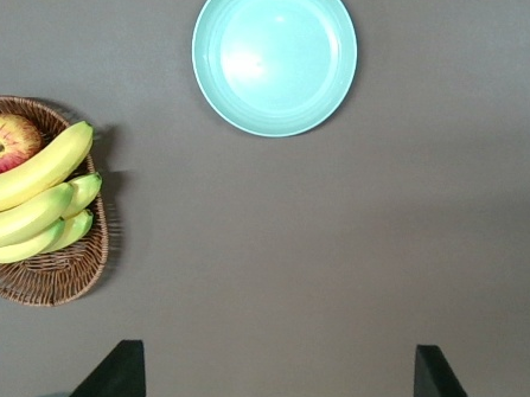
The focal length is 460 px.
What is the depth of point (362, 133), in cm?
59.5
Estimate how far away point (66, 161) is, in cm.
53.3
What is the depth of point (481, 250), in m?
0.627
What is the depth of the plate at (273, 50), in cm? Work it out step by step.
Real size: about 19.9 cm
Edges: (192, 51), (357, 51)
Apparent size = 357 - 192 = 165 px
Distance from the camera = focal length * real size / apparent size = 460 * 19.9 / 165 = 55.5 cm
